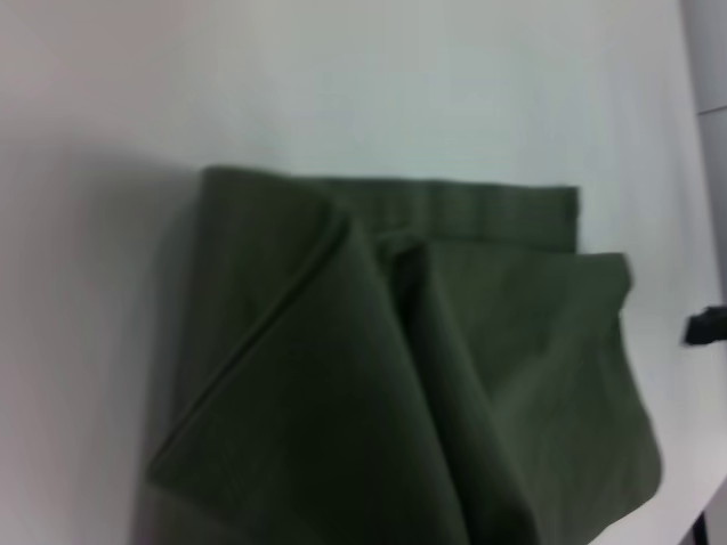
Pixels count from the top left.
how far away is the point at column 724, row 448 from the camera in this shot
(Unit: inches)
28.9 inches
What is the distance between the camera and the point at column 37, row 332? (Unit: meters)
0.207 meters
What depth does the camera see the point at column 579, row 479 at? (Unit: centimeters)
44.4 centimeters
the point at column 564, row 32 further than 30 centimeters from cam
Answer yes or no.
Yes
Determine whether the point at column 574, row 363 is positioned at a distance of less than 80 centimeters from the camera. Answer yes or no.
Yes
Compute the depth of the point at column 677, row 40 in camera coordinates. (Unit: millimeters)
770 millimeters
